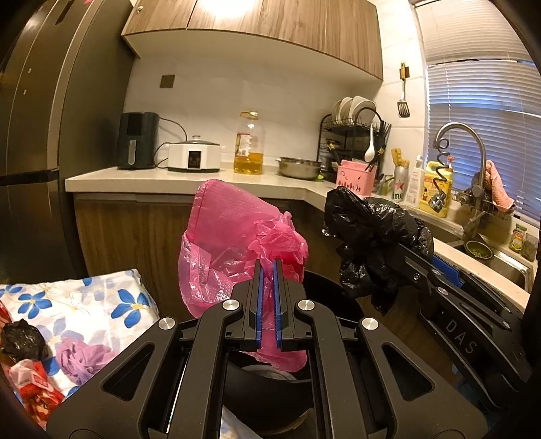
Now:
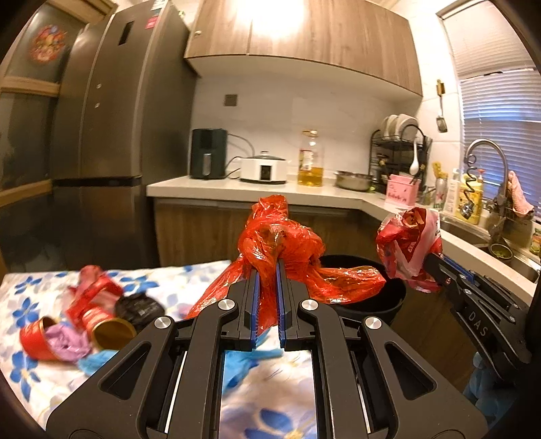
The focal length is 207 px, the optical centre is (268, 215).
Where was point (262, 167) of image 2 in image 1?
[190, 153]
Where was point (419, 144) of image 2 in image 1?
[376, 129]
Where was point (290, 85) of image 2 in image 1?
[234, 64]
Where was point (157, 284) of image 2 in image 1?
[51, 304]
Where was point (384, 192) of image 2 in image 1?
[334, 181]
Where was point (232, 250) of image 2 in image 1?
[155, 253]
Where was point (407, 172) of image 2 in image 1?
[362, 159]
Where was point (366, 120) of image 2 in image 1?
[316, 104]
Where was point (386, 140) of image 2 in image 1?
[338, 124]
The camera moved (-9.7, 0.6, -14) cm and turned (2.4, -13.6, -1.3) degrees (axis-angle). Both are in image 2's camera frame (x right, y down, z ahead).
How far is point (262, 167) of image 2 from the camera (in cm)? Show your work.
In image 1: (190, 153)
Lens distortion: too large to triangulate
Estimated depth ~ 105.9 cm
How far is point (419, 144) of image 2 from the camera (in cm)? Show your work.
In image 1: (376, 129)
Lens distortion: too large to triangulate
Estimated depth ~ 95.8 cm
